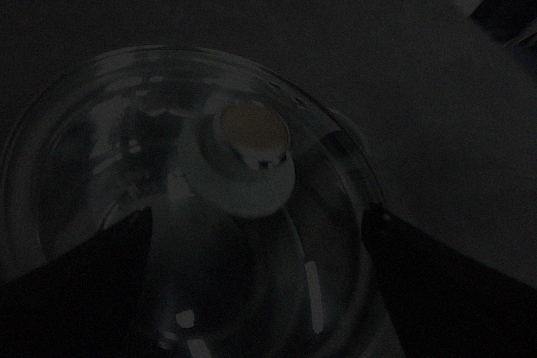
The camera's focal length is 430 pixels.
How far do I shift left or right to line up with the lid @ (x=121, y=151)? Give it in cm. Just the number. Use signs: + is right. -10.2
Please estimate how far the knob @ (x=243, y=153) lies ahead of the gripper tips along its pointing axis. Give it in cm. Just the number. 8.6
